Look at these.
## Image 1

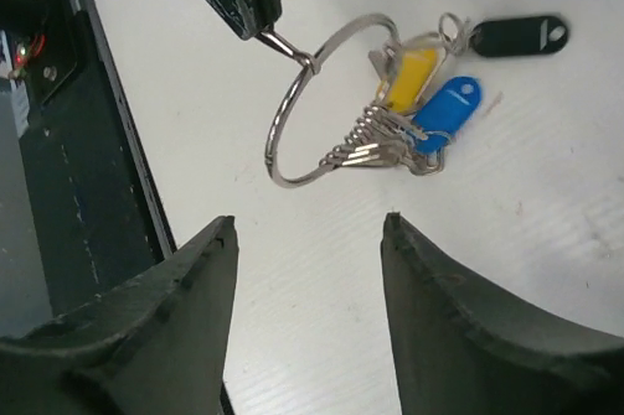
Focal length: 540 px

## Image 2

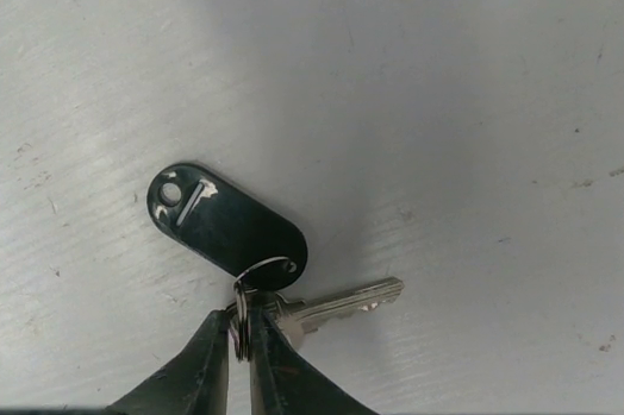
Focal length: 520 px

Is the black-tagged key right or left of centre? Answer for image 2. left
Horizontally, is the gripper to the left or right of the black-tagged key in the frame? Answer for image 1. left
